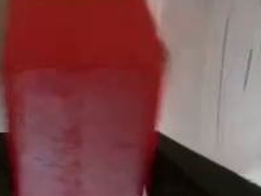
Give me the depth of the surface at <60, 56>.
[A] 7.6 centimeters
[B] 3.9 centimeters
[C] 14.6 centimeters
A
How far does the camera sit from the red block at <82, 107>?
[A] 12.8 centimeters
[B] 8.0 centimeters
B
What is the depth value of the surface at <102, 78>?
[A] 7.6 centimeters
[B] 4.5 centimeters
A
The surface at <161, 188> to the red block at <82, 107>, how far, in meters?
0.028 meters
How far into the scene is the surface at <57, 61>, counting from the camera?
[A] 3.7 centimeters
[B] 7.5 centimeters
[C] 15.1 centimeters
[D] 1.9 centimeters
B
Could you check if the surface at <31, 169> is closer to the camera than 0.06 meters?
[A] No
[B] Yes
A
